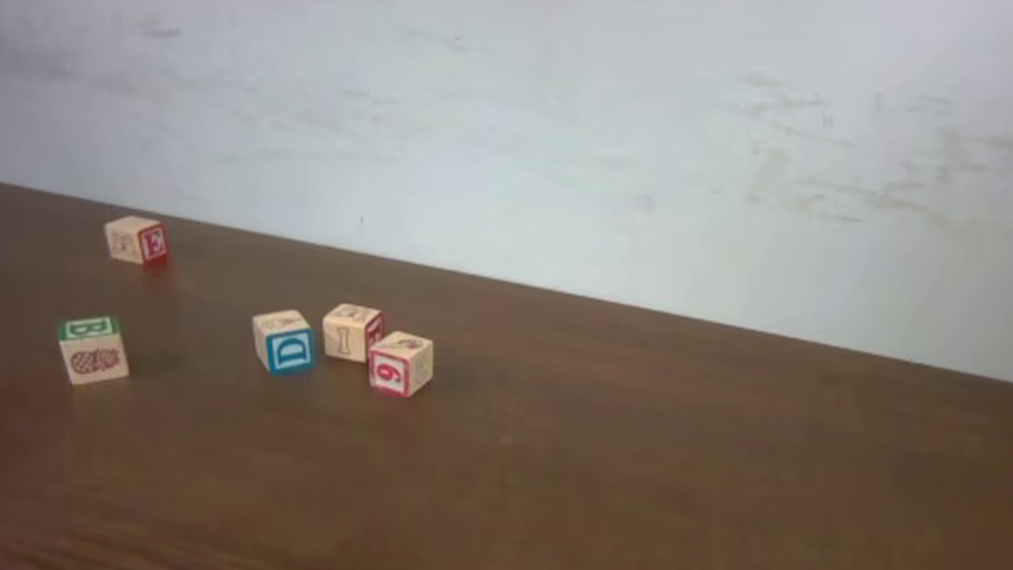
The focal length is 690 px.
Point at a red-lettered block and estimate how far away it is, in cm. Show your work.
Pixel: (402, 359)
Opposite edges: (370, 364), (433, 364)
Size in the image = 433 - 370 = 63 px
Physical size: about 4.1 cm
Distance from the camera = focal length * physical size / size in the image = 690 * 4.1 / 63 = 44.9 cm
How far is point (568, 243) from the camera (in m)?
0.628
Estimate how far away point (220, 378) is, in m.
0.448
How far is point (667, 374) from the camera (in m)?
0.534
